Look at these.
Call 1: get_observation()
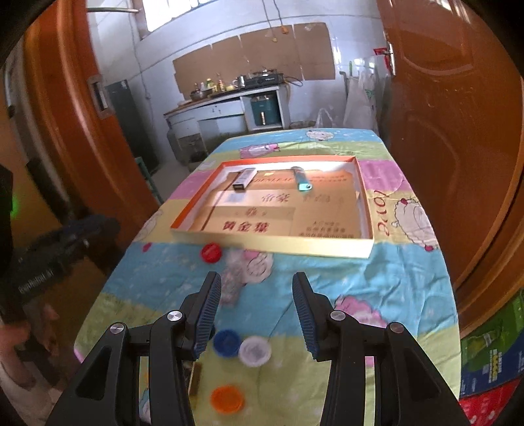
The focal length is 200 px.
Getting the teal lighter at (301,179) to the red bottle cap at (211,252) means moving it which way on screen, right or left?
Left.
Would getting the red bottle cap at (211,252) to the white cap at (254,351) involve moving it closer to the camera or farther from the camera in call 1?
Closer.
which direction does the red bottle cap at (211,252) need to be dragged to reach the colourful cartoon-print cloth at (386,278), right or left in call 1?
Right.
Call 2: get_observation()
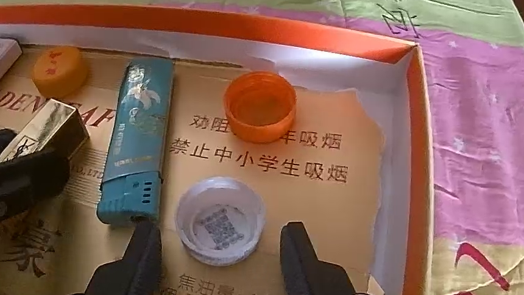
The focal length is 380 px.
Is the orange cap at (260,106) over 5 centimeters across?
No.
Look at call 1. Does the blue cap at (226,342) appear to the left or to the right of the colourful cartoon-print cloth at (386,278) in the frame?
Left.
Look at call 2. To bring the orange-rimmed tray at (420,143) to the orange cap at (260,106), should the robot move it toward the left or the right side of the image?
Left.
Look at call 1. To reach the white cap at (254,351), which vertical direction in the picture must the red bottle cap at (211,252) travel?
Down.
